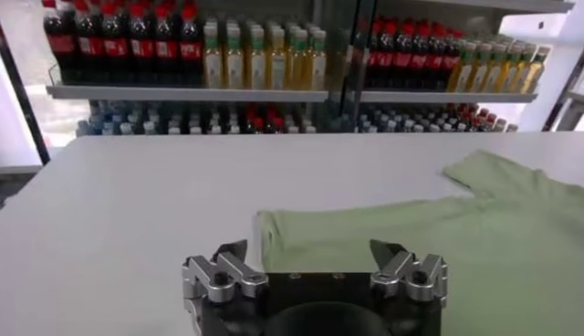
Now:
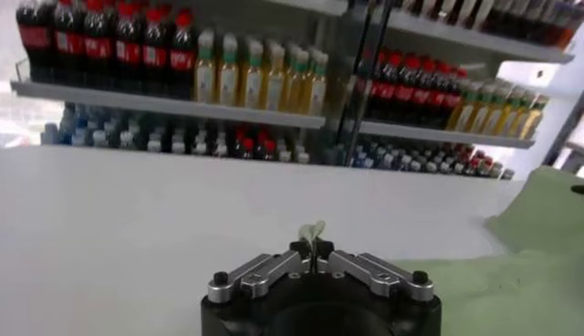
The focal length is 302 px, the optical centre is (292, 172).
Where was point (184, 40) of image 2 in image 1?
[191, 31]
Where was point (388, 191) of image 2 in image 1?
[381, 149]
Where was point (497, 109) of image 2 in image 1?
[496, 65]
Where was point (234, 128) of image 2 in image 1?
[245, 109]
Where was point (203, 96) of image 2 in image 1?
[214, 82]
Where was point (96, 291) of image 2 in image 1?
[164, 230]
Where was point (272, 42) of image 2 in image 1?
[272, 24]
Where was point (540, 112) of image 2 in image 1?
[541, 65]
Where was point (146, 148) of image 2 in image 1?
[167, 135]
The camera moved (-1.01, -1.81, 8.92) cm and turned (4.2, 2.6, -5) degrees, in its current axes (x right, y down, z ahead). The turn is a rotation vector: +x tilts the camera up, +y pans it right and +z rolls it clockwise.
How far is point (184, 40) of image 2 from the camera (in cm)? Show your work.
Match in image 1: (191, 31)
Lens distortion: small
Without the rotation = (191, 31) rotated by (-4.2, -2.6, 5) degrees = (191, 47)
Disparity in x = 191 - 184 = 7 px, too small to triangulate
Estimated depth: about 86.0 cm
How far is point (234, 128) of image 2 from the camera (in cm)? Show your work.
Match in image 1: (245, 109)
Lens distortion: small
Without the rotation = (245, 109) rotated by (-4.2, -2.6, 5) degrees = (236, 127)
Disparity in x = 236 - 234 = 2 px, too small to triangulate
Estimated depth: about 113.9 cm
